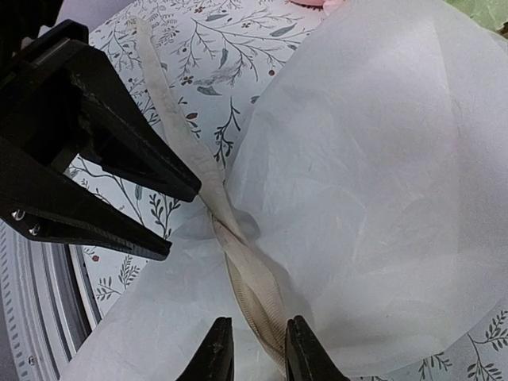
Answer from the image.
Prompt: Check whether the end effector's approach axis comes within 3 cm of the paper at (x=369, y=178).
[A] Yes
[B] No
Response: B

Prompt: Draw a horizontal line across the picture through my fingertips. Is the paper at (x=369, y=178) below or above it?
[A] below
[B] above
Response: B

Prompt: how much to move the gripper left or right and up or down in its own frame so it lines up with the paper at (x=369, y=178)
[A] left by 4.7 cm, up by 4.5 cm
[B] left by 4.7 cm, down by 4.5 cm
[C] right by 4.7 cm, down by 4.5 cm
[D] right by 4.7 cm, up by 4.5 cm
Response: D

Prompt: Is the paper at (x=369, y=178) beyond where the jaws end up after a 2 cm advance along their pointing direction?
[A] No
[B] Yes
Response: B

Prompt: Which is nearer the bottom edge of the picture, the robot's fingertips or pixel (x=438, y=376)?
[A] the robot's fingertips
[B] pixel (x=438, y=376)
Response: B

